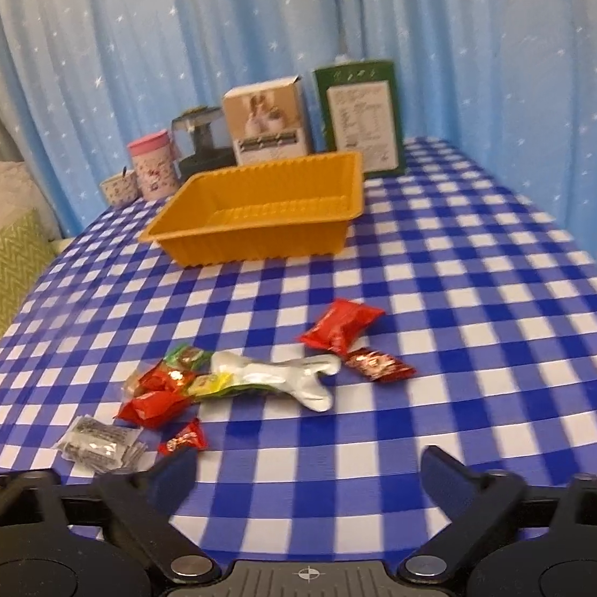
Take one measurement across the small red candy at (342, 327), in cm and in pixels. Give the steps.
Actual size ~ 3.3 cm
Opposite edges: (325, 312), (356, 339)
Apparent size = sqrt((356 - 325)**2 + (339 - 312)**2) = 41 px
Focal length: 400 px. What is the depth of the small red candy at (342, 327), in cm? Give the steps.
Depth = focal length * actual size / apparent size = 400 * 3.3 / 41 = 32.2 cm
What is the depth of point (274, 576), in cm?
5.5
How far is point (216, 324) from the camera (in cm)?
39.5
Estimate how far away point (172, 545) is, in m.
0.062
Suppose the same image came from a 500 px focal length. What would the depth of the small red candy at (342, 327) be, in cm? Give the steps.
Depth = focal length * actual size / apparent size = 500 * 3.3 / 41 = 40.2 cm
